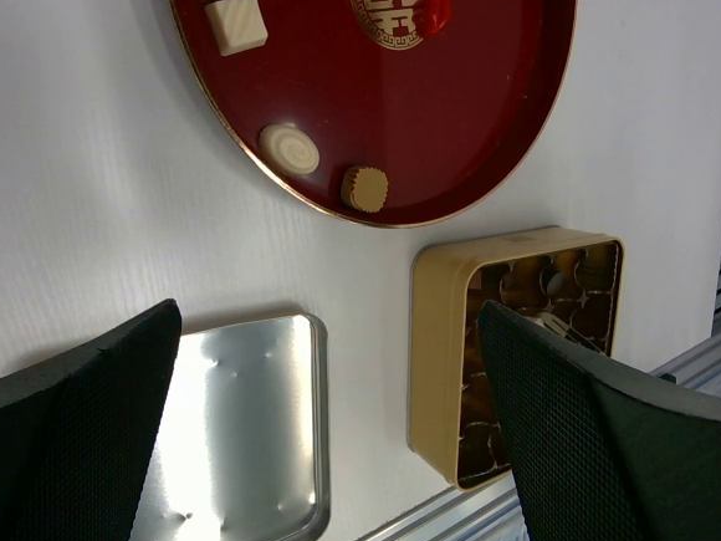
Prompt: Sweeping sideways from the photo's centre, which direction gets you to the edge without ever passing the cream square, left or right?
[A] left [B] right
Response: [B]

Prompt: Suppose the planner mirrors the frame horizontally. Which side, right or left, holds the cream square?
[A] right [B] left
Response: [A]

